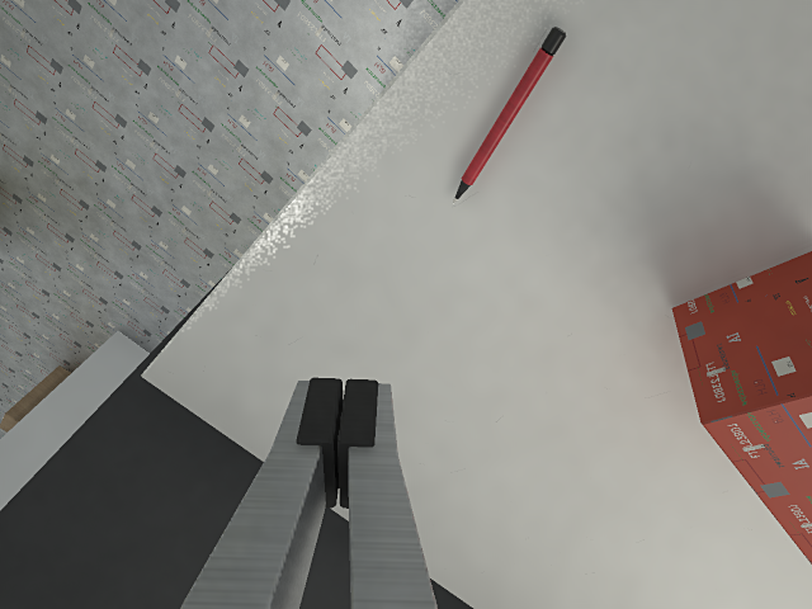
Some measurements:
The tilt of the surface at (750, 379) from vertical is 0 deg.
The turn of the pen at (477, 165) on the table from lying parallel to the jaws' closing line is 68 deg.
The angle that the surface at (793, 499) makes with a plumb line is 90 deg.
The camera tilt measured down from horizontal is 49 deg.
